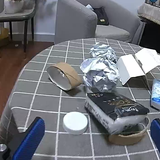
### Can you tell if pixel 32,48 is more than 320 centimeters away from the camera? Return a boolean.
False

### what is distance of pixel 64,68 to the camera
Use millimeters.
I'd estimate 210 millimeters.

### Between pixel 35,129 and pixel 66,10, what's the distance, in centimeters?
~107 centimeters

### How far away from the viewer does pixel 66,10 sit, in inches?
39 inches, roughly.

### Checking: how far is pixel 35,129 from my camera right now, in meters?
Roughly 0.10 meters.

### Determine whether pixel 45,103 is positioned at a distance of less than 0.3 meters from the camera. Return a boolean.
True

